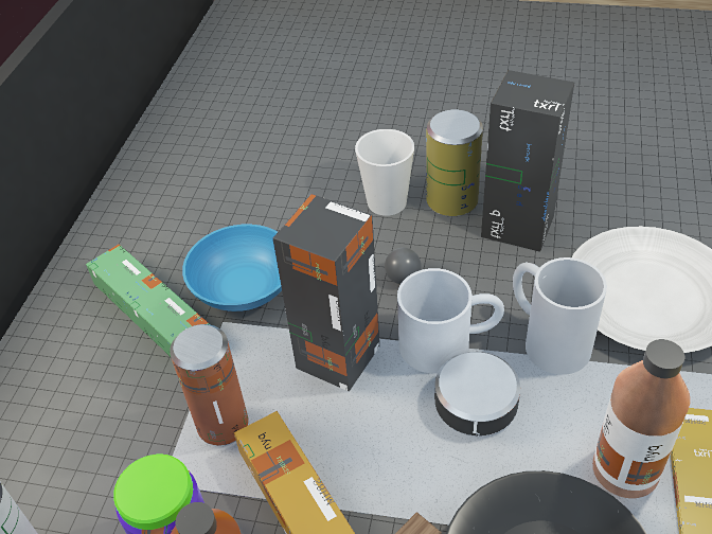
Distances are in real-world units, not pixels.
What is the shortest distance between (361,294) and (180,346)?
0.180 metres

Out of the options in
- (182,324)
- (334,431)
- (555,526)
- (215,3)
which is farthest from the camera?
(215,3)

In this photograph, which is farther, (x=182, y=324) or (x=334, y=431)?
(x=182, y=324)

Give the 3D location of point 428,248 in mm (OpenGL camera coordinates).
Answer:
(88, 23, -1020)

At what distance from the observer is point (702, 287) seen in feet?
3.091

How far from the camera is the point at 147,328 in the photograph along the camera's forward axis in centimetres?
93.1

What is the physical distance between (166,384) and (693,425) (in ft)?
1.773

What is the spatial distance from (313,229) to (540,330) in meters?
0.260

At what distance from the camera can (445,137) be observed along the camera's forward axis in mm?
972

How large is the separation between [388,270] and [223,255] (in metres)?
0.205

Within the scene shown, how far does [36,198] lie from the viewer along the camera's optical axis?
1.063 meters

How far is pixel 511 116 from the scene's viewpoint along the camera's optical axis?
885mm

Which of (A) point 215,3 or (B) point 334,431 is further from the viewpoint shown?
(A) point 215,3

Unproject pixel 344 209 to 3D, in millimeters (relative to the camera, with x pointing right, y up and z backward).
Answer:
(-10, 54, -781)

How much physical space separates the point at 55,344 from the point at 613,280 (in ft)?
2.100

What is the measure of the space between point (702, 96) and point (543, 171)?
16.87 inches

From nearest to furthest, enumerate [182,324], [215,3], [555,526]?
[555,526] → [182,324] → [215,3]

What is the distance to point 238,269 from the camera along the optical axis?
1.008 metres

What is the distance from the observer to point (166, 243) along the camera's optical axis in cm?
105.2

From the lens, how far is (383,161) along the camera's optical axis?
3.503ft

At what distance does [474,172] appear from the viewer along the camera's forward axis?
1.010 metres

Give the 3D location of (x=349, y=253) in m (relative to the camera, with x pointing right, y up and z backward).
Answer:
(-0.006, 0.012, -0.758)
